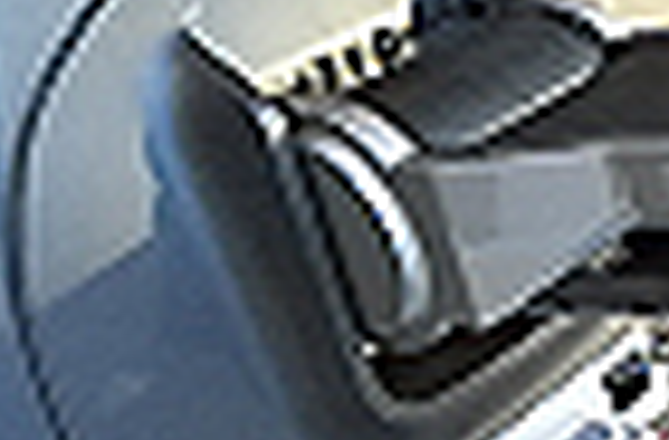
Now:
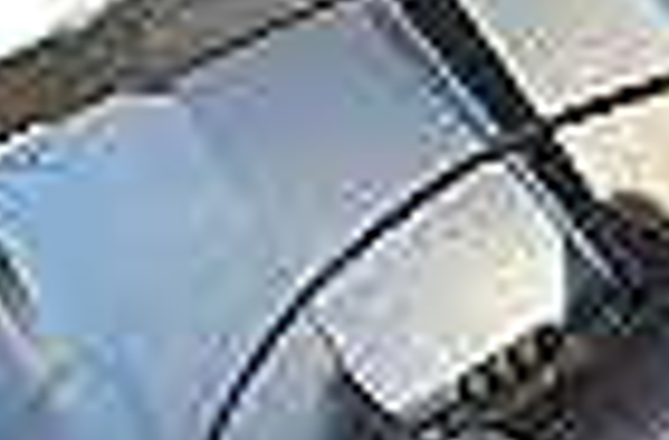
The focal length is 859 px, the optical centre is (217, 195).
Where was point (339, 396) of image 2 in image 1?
[184, 60]
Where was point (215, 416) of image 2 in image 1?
[51, 53]
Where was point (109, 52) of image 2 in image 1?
out of view
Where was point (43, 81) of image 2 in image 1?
out of view
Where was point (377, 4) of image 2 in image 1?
out of view
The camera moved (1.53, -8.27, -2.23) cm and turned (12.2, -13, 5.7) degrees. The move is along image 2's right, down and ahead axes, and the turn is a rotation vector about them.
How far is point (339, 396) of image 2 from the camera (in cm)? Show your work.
In image 1: (184, 60)
Lens distortion: small
With the camera's turn undone = (184, 60) rotated by (-12.2, 13, -5.7) degrees = (376, 238)
Parallax in y = 238 - 396 = -158 px
Pixels from centre = 238 - 195 = 43 px
Depth = (focal length · move down - pixels from centre · move ahead) / parallax = (859 · (-8.27) - 43 · (-2.23)) / (-158) = (-7103.93 - (-95.89)) / (-158) = -7008.04 / (-158) = 44.4 cm
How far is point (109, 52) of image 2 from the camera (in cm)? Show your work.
In image 1: out of view, so can't triangulate
Depth by eye ≈ 74.1 cm
